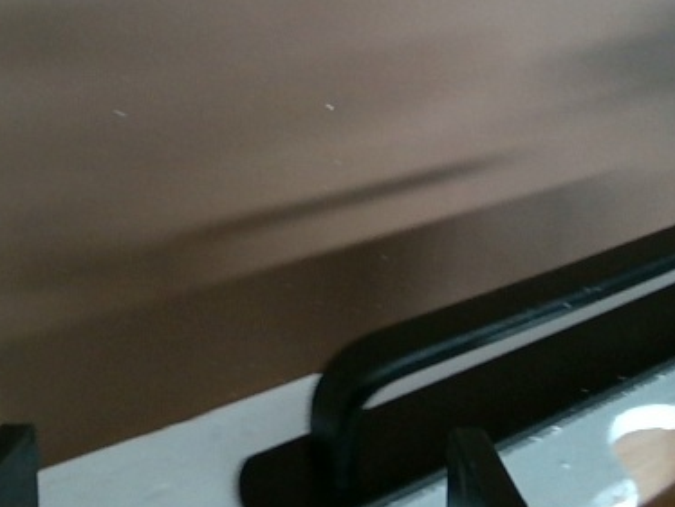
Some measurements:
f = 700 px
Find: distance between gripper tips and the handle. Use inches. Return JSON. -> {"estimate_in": 2.1}
